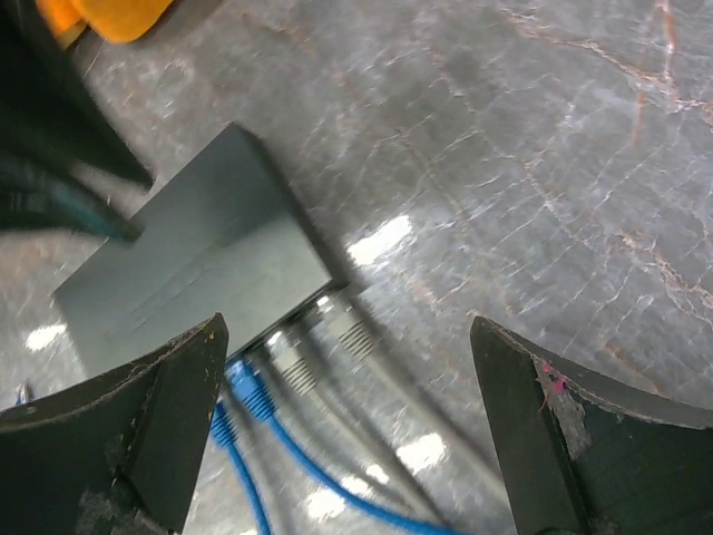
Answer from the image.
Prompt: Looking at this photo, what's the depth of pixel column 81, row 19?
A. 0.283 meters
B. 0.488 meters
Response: A

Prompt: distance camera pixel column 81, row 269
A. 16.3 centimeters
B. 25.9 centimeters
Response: B

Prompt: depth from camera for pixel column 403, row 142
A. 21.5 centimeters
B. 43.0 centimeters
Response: A

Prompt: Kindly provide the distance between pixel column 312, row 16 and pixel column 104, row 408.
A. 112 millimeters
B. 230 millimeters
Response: B

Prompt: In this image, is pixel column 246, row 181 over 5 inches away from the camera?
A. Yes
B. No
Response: A

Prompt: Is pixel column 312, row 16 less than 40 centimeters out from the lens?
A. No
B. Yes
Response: B

